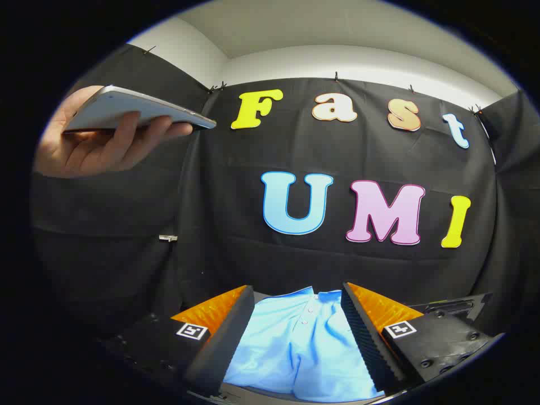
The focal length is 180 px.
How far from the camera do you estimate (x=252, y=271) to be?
83.2 centimetres

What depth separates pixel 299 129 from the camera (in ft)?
2.736

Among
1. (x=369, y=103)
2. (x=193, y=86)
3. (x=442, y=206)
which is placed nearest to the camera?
(x=442, y=206)

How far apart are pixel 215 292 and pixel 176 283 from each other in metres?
0.237

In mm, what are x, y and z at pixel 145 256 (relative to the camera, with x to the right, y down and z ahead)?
(-634, 291, 730)

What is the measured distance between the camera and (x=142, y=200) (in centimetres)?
71.9

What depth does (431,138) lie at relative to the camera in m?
0.624

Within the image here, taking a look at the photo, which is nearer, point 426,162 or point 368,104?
point 426,162

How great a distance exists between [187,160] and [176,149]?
100 mm

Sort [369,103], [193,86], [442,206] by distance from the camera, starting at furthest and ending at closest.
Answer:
[193,86]
[369,103]
[442,206]

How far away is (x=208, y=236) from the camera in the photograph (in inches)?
35.77

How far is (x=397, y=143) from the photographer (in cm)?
69.0

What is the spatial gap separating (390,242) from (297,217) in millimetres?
438

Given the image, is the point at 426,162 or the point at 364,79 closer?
the point at 426,162

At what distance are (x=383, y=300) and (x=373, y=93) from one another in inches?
44.52

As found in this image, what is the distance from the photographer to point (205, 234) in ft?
3.005

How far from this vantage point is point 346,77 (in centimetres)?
79.9

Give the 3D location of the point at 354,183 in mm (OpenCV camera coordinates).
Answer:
(365, -101, 740)

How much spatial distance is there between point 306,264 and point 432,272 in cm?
64.1

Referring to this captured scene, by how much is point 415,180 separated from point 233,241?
0.926m

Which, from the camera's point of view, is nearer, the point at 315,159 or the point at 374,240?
the point at 374,240

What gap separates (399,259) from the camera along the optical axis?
632 mm

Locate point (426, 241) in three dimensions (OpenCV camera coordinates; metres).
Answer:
(0.699, 0.199, 0.594)
